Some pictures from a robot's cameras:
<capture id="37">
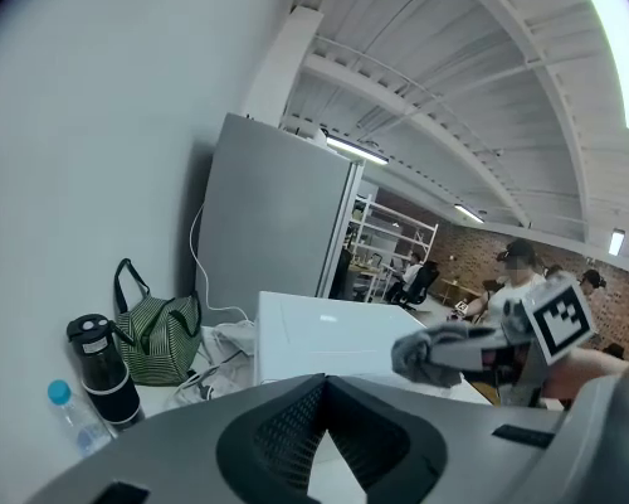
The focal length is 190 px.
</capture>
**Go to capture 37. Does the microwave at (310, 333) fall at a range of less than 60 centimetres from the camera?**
yes

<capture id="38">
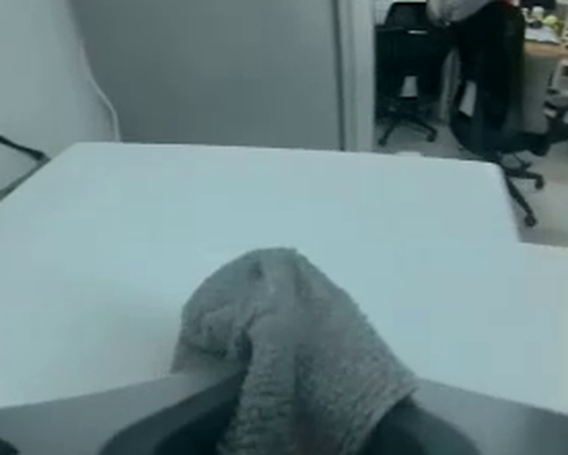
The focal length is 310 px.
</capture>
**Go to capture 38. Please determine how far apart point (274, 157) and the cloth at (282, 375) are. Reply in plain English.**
The real-world distance between point (274, 157) and the cloth at (282, 375) is approximately 18.5 centimetres.

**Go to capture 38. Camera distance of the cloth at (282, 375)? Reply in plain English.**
From where the picture was taken, the cloth at (282, 375) is about 9.4 centimetres away.

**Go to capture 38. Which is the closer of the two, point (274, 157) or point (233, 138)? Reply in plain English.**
Out of point (274, 157) and point (233, 138), closest to the camera is point (274, 157).

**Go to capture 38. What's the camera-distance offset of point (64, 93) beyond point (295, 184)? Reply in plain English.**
Depth-wise, point (64, 93) exceeds point (295, 184) by 36.9 centimetres.

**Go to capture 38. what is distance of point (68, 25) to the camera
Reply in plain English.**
The camera is separated from point (68, 25) by 54.8 centimetres.

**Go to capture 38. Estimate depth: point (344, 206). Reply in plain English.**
Point (344, 206) sits 19.6 centimetres from the camera.

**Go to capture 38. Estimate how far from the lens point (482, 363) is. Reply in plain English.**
The camera sees point (482, 363) at a depth of 11.6 centimetres.

